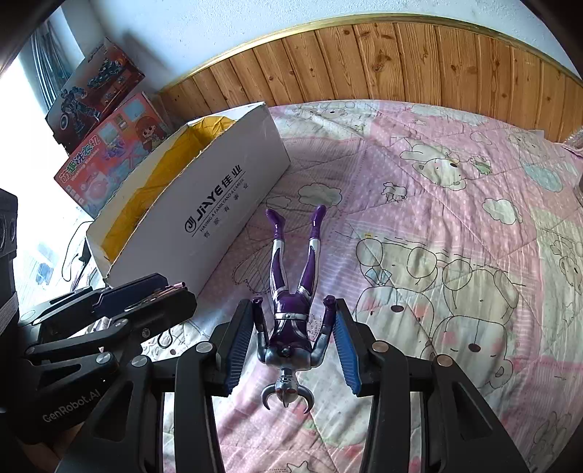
Pixel x=318, y=63 appears at a camera distance of 40.7 cm.
The pink quilt at x=437, y=218 is at a depth of 21.7 cm.
With pixel x=113, y=278 set to zero depth, pixel x=262, y=177 sits at 14.8 cm.
Measured from the camera, the farther of the box at x=204, y=218 and pixel x=365, y=387 is the box at x=204, y=218.
The image puts pixel x=422, y=155 at a depth of 27.9 cm.
Between pixel x=334, y=431 and pixel x=204, y=314, the one lying at greater depth is pixel x=204, y=314.
distance from the pink quilt at x=437, y=218 to the box at x=204, y=218 is roughly 26.8 cm
